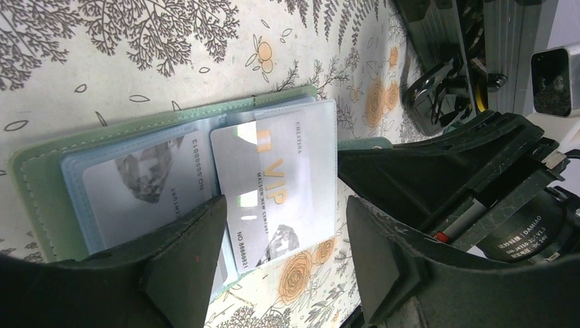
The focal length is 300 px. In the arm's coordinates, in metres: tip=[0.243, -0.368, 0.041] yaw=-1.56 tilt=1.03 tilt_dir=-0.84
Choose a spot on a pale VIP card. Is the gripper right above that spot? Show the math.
Pale VIP card: at (260, 147)
Spot straight below the gripper: (259, 195)
Gap right in the picture ≈ 0.001 m
Gap up in the picture ≈ 0.027 m
Picture right, in the arm's axes = (cos(yaw), sin(yaw)) = (cos(-1.56), sin(-1.56)) = (0.011, -1.000)
Picture up, in the arm's axes = (-sin(yaw), cos(yaw)) = (1.000, 0.011)
Move = gap right × picture right + gap up × picture up = 0.001 × (0.011, -1.000) + 0.027 × (1.000, 0.011) = (0.027, -0.001) m
Goal = tip + move = (0.243, -0.368) + (0.027, -0.001) = (0.270, -0.369) m
Distance to move = √(0.027² + (-0.001)²) = 0.027 m
Lined up (within 0.02 m)? 0.027 ≥ 0.02, so no
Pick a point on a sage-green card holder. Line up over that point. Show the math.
Sage-green card holder: at (35, 172)
Spot straight below the gripper: (259, 195)
Gap right in the picture ≈ -0.089 m
Gap up in the picture ≈ 0.031 m
Picture right, in the arm's axes = (cos(yaw), sin(yaw)) = (cos(-1.56), sin(-1.56)) = (0.011, -1.000)
Picture up, in the arm's axes = (-sin(yaw), cos(yaw)) = (1.000, 0.011)
Move = gap right × picture right + gap up × picture up = -0.089 × (0.011, -1.000) + 0.031 × (1.000, 0.011) = (0.030, 0.089) m
Goal = tip + move = (0.243, -0.368) + (0.030, 0.089) = (0.273, -0.279) m
Distance to move = √(0.030² + 0.089²) = 0.094 m
Already lined up (within 0.02 m)? 0.094 ≥ 0.02, so no
